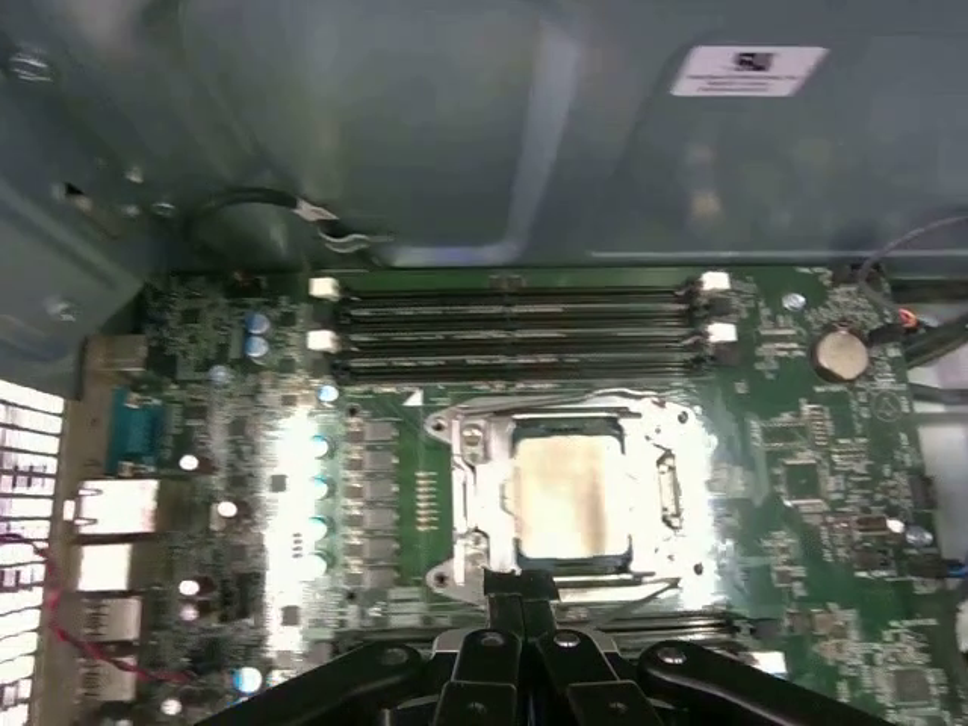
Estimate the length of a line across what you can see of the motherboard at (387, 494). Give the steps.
Real size ≈ 30.2 cm
Endpoints: (88, 493), (932, 496)
Size in the image = sqrt((932 - 88)^2 + (496 - 493)^2) = 844 px
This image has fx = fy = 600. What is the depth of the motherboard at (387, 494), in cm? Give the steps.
Depth = focal length * real size / size in the image = 600 * 30.2 / 844 = 21.5 cm
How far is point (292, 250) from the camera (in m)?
0.224
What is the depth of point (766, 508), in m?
0.228
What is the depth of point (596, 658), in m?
0.105
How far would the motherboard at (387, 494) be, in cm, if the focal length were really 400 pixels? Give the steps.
Depth = focal length * real size / size in the image = 400 * 30.2 / 844 = 14.3 cm
